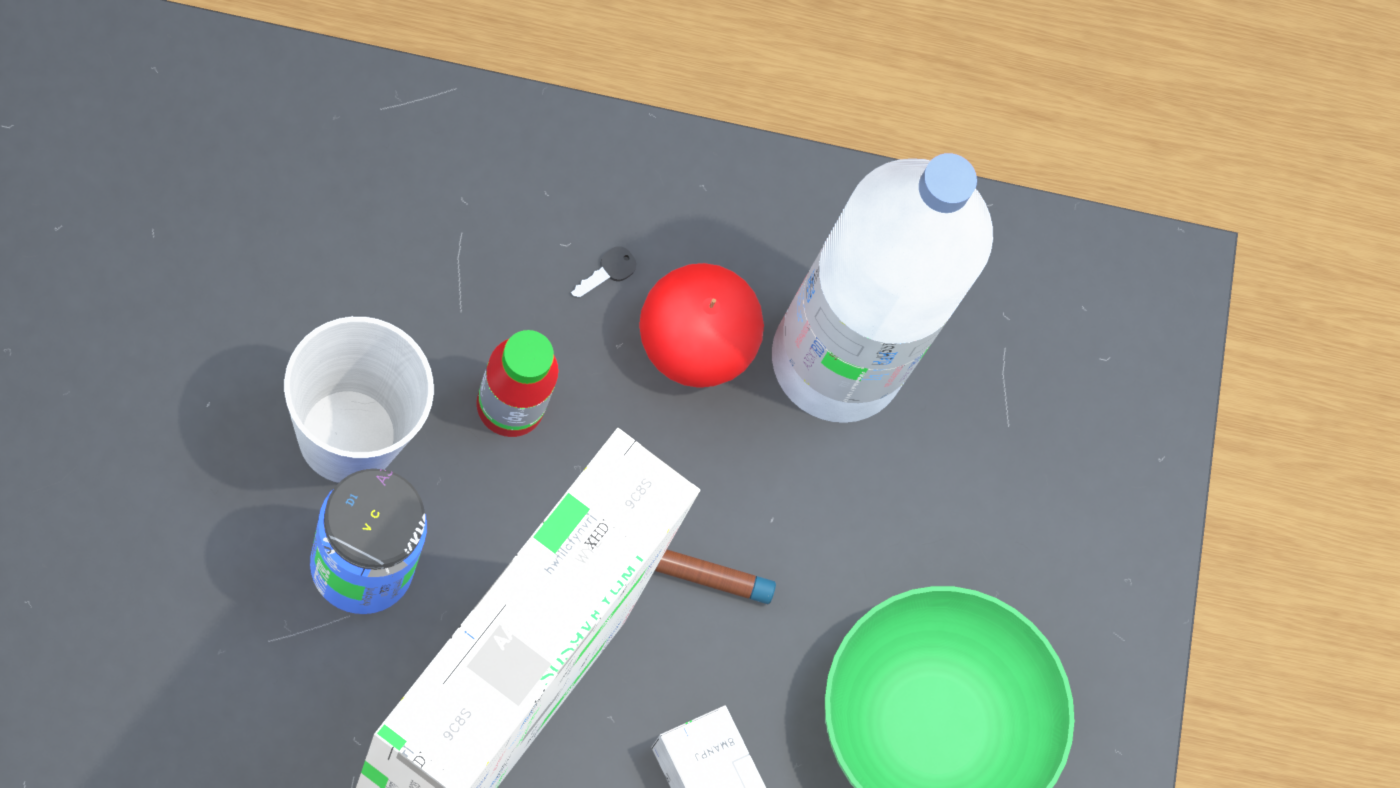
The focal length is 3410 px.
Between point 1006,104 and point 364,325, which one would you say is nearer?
point 364,325

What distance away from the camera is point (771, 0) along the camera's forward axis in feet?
10.230

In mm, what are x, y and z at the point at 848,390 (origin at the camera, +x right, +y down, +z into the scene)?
(93, -2, 2129)

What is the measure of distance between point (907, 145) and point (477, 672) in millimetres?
1382

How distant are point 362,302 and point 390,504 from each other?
20.1cm

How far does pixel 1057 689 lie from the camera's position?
6.946 ft

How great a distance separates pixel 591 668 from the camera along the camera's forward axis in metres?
2.110

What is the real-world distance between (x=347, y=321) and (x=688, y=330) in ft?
0.708

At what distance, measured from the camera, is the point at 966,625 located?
2.138m

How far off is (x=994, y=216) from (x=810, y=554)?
269 mm

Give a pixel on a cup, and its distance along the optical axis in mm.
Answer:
[356,395], 2136 mm

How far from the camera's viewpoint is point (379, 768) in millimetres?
1835

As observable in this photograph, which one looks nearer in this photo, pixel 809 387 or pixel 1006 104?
pixel 809 387

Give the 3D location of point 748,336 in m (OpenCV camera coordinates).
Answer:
(0.030, -0.036, 2.131)

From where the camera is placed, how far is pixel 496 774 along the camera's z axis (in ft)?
6.412

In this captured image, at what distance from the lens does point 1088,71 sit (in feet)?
10.331

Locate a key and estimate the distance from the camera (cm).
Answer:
(608,270), 219.1 cm

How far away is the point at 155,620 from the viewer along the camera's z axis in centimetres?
207.4

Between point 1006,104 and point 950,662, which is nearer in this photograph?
point 950,662
